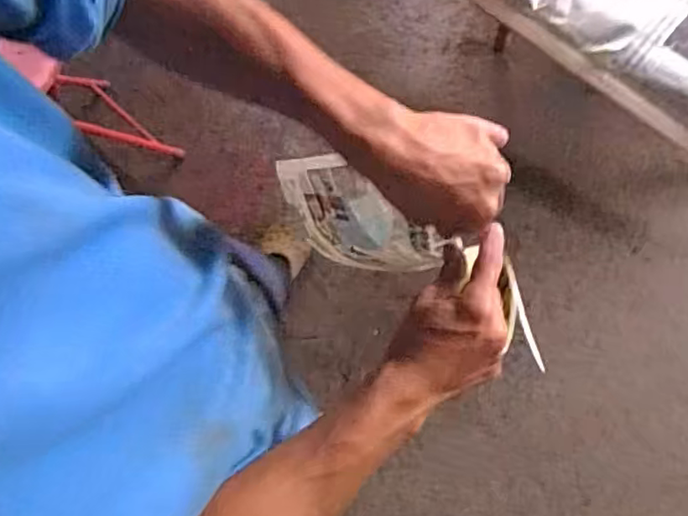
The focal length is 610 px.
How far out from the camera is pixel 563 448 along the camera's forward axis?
132.6cm

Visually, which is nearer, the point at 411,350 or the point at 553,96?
the point at 411,350

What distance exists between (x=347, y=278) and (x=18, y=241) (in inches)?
46.16

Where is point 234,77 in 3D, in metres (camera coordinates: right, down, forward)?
(-0.070, -0.115, 0.387)

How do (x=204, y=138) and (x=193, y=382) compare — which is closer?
(x=193, y=382)

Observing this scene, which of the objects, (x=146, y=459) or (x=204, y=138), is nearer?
(x=146, y=459)

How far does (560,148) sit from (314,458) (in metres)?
1.444

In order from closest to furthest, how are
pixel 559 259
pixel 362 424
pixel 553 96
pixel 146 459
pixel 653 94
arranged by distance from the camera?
pixel 146 459 < pixel 362 424 < pixel 653 94 < pixel 559 259 < pixel 553 96

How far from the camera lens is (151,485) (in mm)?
302

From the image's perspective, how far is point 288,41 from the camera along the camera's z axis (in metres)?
0.362

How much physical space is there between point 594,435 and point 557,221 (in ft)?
1.593

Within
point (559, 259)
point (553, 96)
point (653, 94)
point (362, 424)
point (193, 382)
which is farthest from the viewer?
point (553, 96)

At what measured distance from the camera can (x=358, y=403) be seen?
400 mm

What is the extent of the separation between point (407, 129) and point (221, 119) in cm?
124.3

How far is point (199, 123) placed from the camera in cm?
153.9

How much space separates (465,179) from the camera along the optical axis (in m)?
0.377

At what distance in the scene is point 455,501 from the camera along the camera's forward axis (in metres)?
1.332

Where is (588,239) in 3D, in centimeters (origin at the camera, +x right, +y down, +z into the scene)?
(57.8, -4.5, 143.0)

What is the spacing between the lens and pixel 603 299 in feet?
4.605

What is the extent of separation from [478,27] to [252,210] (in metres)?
0.807

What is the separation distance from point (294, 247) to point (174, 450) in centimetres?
107.1

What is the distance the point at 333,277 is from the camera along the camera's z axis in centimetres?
142.7

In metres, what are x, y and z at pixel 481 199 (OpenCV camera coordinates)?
(0.086, -0.037, 0.381)
